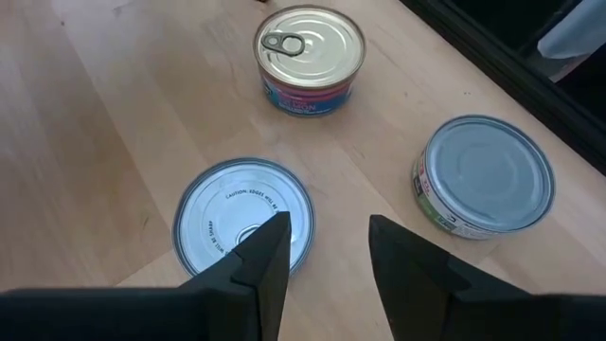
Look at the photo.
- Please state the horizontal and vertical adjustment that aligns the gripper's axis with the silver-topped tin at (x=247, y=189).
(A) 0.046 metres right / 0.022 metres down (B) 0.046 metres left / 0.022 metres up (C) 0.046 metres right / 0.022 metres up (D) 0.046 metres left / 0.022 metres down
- D
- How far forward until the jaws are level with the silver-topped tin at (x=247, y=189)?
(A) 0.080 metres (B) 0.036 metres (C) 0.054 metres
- A
